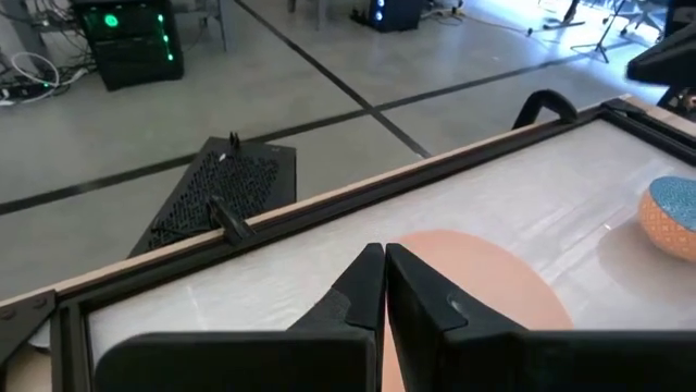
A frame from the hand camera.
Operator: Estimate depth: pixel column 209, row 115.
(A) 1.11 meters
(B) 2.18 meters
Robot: B
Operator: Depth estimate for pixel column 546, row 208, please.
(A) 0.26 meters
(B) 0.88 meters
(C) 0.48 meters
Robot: C
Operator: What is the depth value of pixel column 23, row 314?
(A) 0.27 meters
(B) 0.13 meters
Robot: A
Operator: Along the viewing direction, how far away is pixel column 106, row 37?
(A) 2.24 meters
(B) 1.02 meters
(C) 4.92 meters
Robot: A
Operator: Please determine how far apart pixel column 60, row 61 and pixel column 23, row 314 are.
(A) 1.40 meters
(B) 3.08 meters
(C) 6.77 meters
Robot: B
